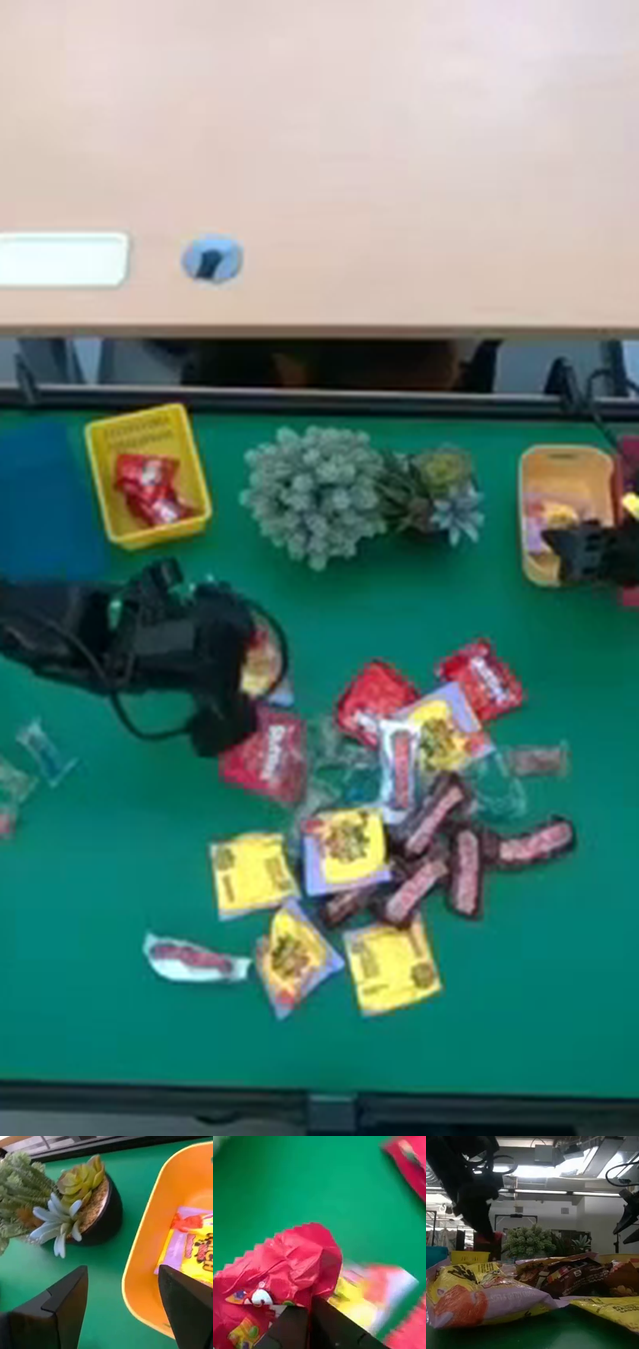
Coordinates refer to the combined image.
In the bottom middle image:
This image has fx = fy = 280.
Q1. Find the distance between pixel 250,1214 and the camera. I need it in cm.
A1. Estimated at 20.7 centimetres.

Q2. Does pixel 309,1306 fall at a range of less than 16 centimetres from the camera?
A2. Yes

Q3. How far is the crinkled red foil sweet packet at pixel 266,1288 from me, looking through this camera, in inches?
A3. It's roughly 3.7 inches from the lens.

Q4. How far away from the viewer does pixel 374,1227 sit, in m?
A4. That's 0.202 metres.

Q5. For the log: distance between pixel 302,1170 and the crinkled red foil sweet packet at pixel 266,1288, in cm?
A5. It's about 14.3 centimetres.

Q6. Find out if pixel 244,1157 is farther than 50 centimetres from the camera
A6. No

